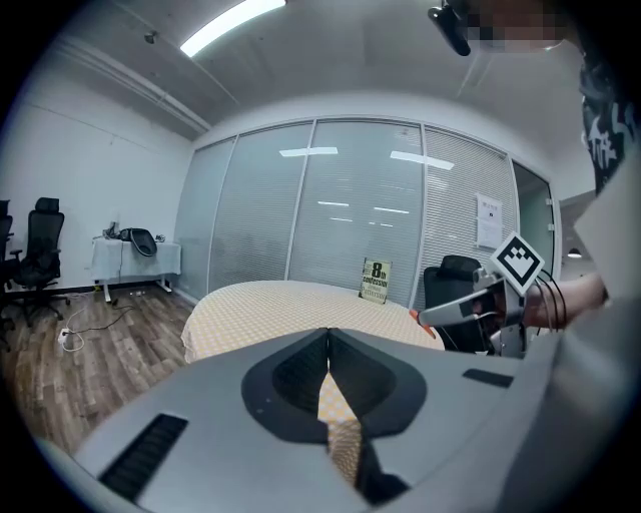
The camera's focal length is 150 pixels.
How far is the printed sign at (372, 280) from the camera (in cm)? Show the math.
Physical size ≈ 15.3 cm
Opposite edges: (362, 279), (388, 283)
Size in the image = sqrt((388 - 362)^2 + (283 - 279)^2) = 26 px
Distance from the camera = focal length * physical size / size in the image = 150 * 15.3 / 26 = 88.3 cm
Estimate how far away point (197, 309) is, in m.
0.409
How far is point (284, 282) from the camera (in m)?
1.015
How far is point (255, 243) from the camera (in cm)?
143.8
